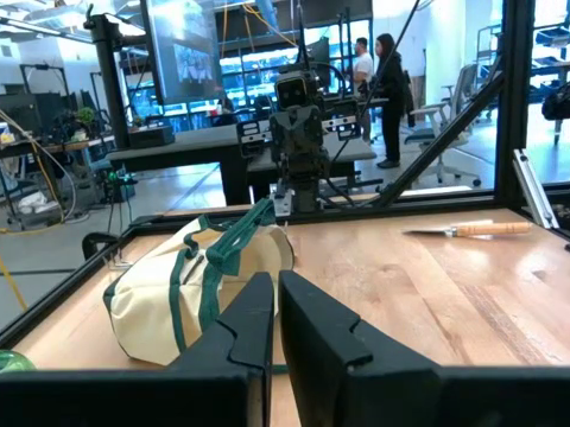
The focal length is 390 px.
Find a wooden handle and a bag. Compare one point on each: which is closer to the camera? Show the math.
Wooden handle: pixel (510, 227), depth ≈ 57.7 cm
Bag: pixel (169, 297), depth ≈ 33.8 cm
Comparison: 33.8 < 57.7
Closer: bag
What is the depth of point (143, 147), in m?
1.184
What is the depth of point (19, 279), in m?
3.036
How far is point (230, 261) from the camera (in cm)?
33.9
